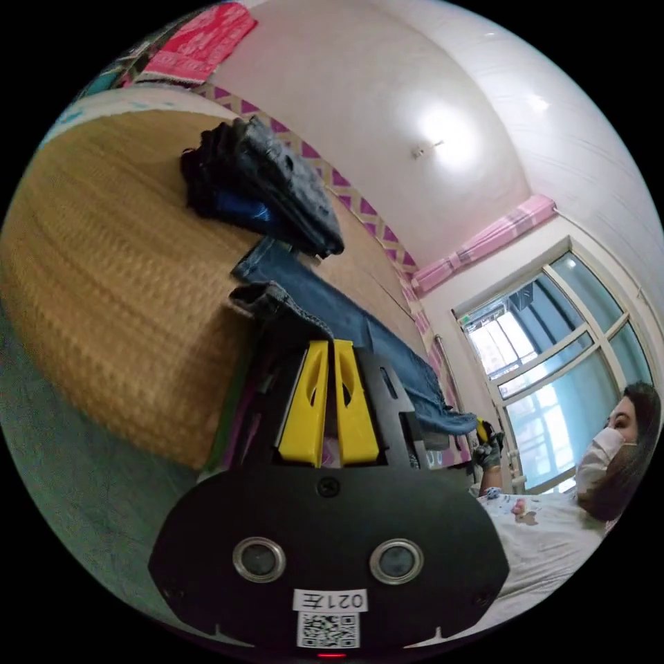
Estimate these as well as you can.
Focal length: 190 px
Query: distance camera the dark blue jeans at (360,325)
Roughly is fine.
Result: 60cm
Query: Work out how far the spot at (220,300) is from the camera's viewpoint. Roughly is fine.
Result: 26cm
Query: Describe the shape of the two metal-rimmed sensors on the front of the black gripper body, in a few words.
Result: round
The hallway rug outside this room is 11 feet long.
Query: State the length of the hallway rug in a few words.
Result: 11 feet
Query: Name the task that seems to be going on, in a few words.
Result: folding and stacking clothes
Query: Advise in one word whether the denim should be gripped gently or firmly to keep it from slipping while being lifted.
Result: firmly
